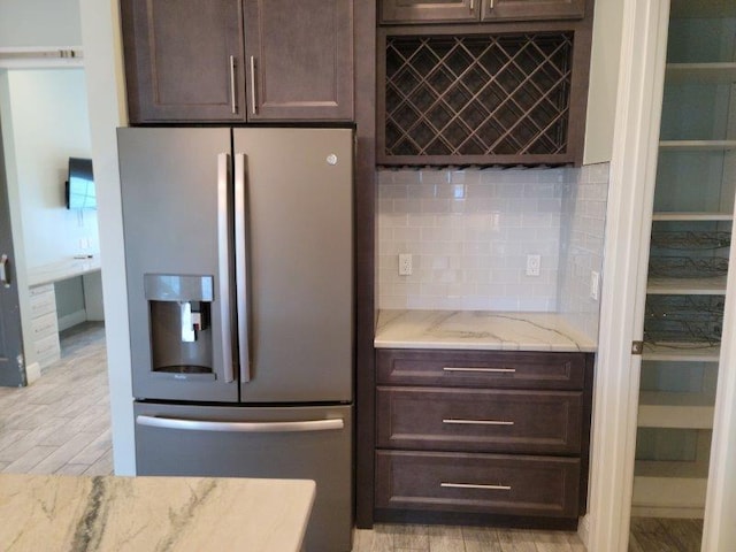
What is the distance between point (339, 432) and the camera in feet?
6.58

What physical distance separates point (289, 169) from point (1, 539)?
1.33m

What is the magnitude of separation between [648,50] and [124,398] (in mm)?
2430

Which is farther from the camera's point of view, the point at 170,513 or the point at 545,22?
the point at 545,22

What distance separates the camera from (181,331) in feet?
6.57

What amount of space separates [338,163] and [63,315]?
4.84m

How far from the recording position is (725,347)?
144 cm

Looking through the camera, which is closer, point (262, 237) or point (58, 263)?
point (262, 237)

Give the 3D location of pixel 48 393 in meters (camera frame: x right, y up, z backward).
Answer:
(-2.41, -0.89, -3.84)

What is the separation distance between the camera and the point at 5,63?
340 cm

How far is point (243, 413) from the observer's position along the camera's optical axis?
1988 millimetres

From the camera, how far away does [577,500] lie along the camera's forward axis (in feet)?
7.04

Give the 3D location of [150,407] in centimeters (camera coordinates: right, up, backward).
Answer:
(-87, -53, -203)

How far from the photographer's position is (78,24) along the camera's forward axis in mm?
3229

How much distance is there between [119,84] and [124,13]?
0.88 ft

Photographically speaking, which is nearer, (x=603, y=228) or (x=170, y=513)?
(x=170, y=513)

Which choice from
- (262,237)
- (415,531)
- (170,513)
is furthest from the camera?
(415,531)

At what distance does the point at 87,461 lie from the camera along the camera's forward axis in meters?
2.87

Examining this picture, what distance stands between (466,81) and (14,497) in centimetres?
226

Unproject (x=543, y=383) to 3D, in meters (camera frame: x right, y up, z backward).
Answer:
(0.72, -0.44, -2.09)

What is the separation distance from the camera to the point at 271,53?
1961mm

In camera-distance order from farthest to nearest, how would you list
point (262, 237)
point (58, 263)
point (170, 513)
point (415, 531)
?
point (58, 263), point (415, 531), point (262, 237), point (170, 513)

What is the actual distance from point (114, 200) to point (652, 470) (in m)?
2.74
